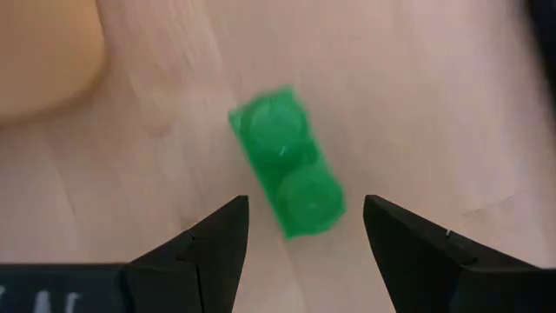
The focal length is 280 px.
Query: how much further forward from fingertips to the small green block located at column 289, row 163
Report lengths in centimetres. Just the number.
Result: 1.5
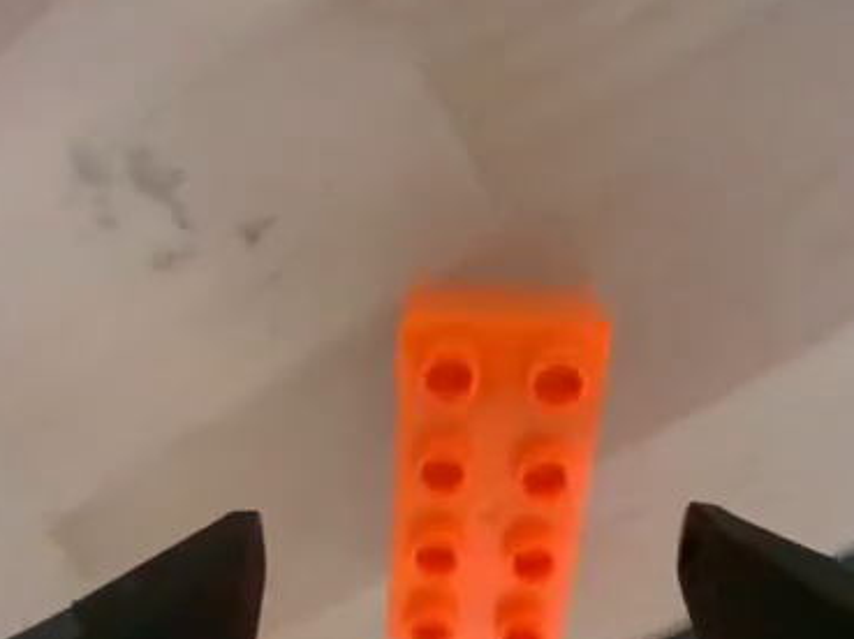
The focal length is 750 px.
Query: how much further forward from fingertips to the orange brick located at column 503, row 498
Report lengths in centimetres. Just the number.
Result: 3.0
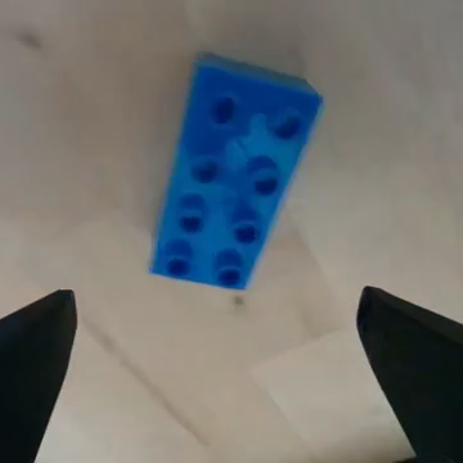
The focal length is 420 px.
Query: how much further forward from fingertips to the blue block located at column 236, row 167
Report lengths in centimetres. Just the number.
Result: 2.1
